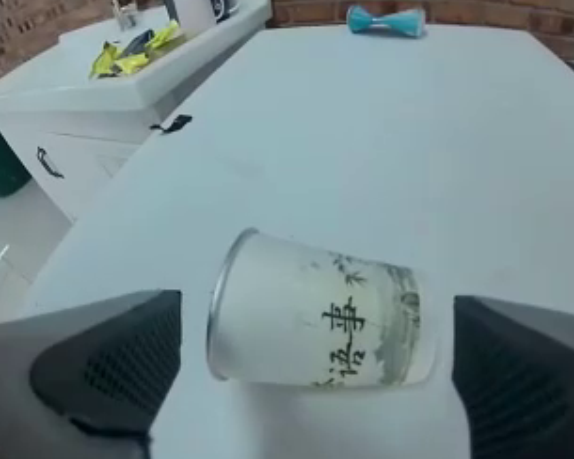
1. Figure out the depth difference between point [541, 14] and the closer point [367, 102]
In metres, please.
Roughly 0.087m.
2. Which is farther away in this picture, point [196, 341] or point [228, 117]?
Point [228, 117].
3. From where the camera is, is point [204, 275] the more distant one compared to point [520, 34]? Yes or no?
No.
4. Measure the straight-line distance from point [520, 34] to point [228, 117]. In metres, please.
Roughly 0.587m.
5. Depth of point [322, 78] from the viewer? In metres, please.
Roughly 0.349m.
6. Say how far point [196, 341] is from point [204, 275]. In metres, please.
Roughly 0.046m.
